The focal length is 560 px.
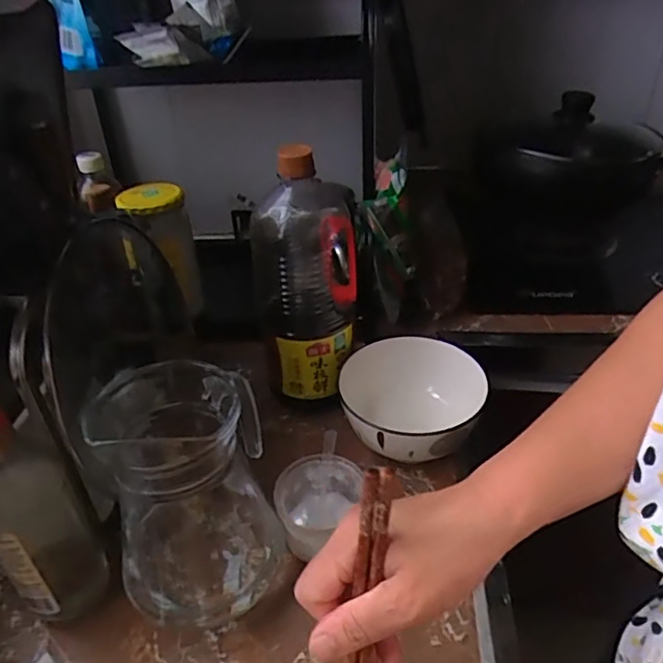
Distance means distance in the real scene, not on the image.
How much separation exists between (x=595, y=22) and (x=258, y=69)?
2.322ft

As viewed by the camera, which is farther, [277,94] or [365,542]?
[277,94]

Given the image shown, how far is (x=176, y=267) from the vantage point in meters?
0.722

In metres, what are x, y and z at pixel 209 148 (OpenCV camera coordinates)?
(-0.175, -0.261, 0.804)

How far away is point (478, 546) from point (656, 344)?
0.521 feet

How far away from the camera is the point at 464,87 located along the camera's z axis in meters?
1.008

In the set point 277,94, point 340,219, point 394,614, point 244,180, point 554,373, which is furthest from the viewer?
point 244,180

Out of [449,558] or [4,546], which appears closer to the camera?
[449,558]

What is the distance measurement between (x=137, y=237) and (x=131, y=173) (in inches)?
12.60

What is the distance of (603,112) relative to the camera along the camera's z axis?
1.070 meters

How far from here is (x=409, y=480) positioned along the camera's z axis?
580 millimetres

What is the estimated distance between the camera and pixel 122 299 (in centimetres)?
61.1

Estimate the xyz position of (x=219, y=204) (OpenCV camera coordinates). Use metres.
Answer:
(-0.185, -0.209, 0.927)

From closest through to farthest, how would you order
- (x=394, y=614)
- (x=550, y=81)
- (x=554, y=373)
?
(x=394, y=614), (x=554, y=373), (x=550, y=81)

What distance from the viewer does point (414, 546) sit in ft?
0.927

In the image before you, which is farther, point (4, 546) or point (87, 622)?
point (87, 622)

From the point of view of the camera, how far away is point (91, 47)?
0.624 meters

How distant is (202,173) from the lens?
85.3 cm

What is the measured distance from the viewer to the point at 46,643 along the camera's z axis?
458 mm

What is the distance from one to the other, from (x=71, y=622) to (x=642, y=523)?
445 mm

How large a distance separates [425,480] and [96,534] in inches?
12.71

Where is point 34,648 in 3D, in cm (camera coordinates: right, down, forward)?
(-24.0, 25.7, 45.6)

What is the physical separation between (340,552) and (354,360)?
335mm
